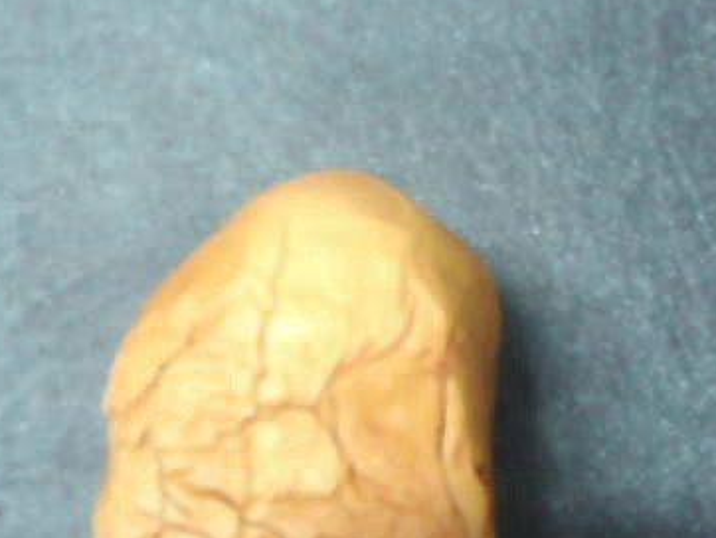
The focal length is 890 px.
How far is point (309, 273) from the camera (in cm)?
9.7
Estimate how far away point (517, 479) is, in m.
0.140
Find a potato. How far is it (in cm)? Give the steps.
Location: (295, 517)
Edges: (96, 514), (491, 519)
Size in the image = sqrt((491 - 96)^2 + (519 - 514)^2) = 395 px
Physical size: about 4.3 cm
Depth = focal length * physical size / size in the image = 890 * 4.3 / 395 = 9.7 cm
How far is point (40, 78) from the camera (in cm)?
15.2
